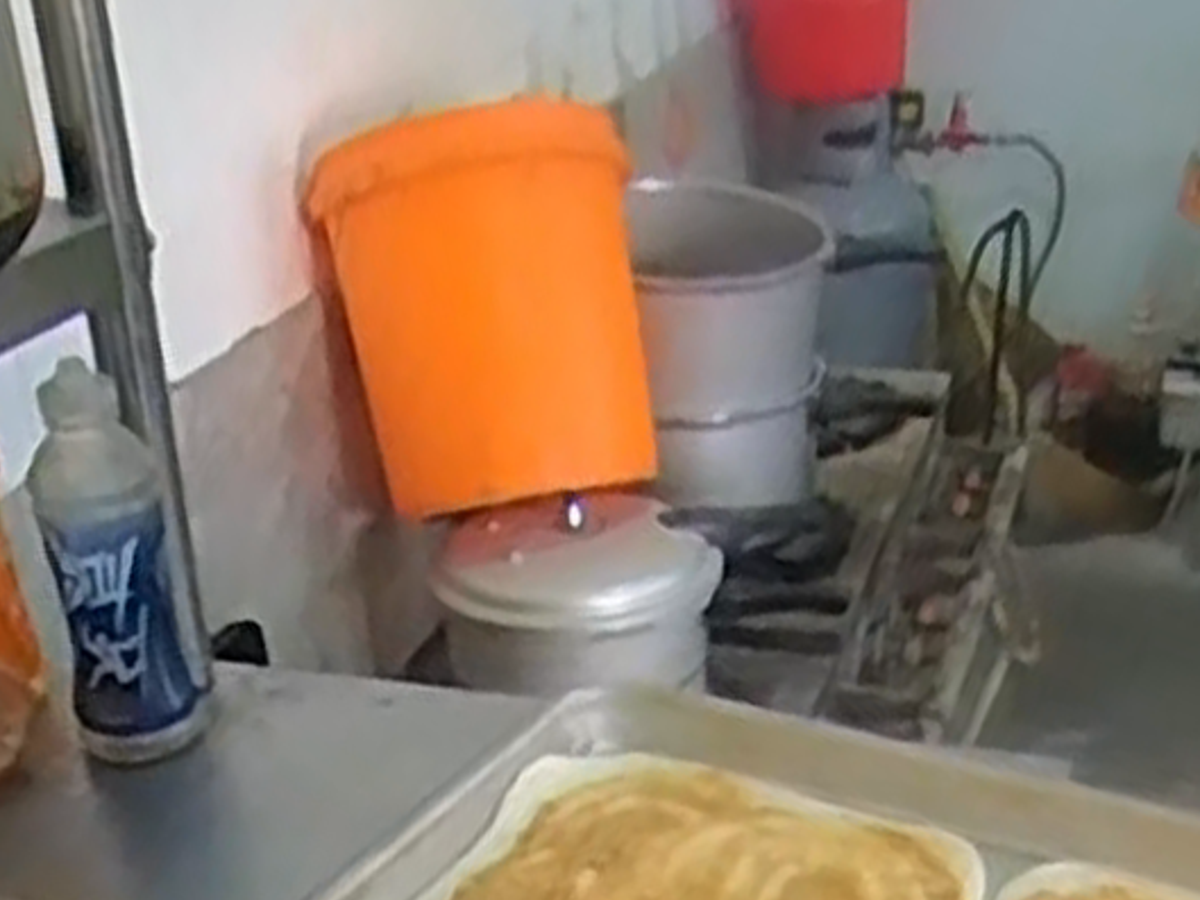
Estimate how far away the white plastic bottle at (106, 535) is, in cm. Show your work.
Edge pixels: (70, 355), (157, 761)
Actual size: about 23.7 cm
Apparent size = sqrt((157 - 70)^2 + (761 - 355)^2) = 415 px
Focal length: about 1780 px
Distance = focal length * actual size / apparent size = 1780 * 23.7 / 415 = 101.7 cm
